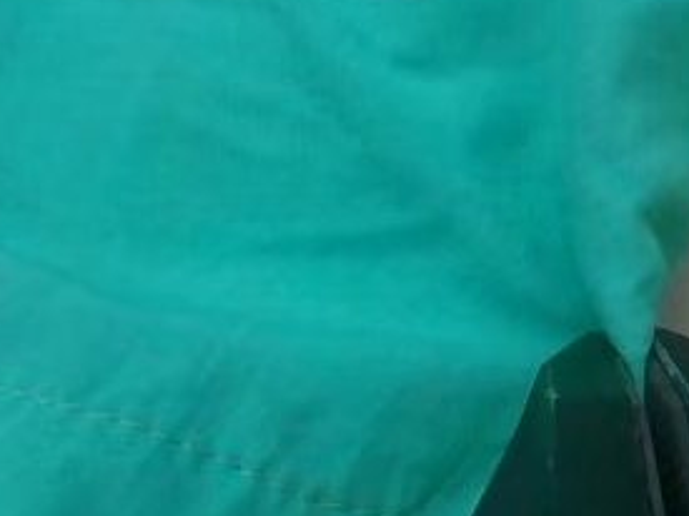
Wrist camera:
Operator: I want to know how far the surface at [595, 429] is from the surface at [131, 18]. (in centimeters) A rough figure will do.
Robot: About 8 centimetres.
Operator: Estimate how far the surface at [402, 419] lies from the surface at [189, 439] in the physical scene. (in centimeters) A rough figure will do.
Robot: About 2 centimetres.
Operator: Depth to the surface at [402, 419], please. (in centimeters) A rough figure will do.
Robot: About 9 centimetres.
